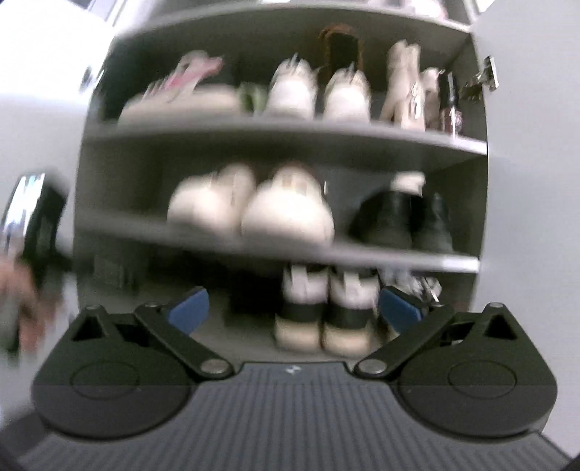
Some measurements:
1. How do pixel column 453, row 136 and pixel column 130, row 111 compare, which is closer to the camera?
pixel column 453, row 136
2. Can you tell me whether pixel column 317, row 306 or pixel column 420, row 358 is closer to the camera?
pixel column 420, row 358
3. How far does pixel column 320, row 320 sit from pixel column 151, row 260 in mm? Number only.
525
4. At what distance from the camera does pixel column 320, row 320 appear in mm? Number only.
404
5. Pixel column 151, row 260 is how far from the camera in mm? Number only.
678
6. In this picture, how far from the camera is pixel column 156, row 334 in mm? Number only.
72
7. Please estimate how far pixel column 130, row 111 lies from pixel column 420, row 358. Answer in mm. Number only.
554
